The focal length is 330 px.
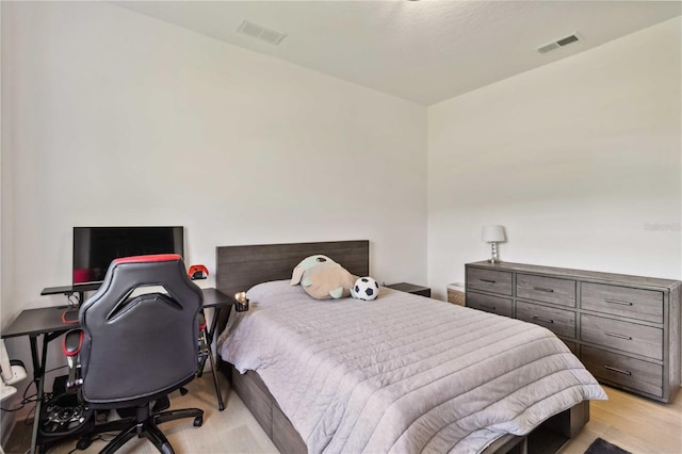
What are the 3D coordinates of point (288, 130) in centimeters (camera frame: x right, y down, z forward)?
(-53, -96, 331)

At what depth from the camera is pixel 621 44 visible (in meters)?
2.85

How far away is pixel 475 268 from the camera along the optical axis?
351 cm

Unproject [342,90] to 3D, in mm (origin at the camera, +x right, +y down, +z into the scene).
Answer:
(18, -1529, 3693)

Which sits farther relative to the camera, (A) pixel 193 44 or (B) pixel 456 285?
(B) pixel 456 285

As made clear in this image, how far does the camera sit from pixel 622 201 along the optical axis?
9.42 feet

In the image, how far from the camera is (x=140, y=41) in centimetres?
254

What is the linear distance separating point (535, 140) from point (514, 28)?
122 centimetres

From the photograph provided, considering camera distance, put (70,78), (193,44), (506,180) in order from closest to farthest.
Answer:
1. (70,78)
2. (193,44)
3. (506,180)

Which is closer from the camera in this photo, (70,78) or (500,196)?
(70,78)

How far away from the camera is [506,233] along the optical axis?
370cm

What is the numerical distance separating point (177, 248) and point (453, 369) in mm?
2179

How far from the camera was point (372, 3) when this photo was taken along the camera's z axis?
2.37 metres

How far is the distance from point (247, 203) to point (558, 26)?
2988mm

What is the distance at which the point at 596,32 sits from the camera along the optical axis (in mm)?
2756

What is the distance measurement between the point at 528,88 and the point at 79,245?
426 centimetres

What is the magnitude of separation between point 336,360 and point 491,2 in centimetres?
262

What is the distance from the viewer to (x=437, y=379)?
1.43 meters

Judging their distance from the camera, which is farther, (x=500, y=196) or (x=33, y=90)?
(x=500, y=196)

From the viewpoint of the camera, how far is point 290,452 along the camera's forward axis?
5.71ft

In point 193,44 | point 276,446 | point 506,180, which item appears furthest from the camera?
point 506,180

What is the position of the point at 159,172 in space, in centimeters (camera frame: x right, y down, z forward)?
(-144, -44, 262)

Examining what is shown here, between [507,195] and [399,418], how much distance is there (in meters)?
3.17
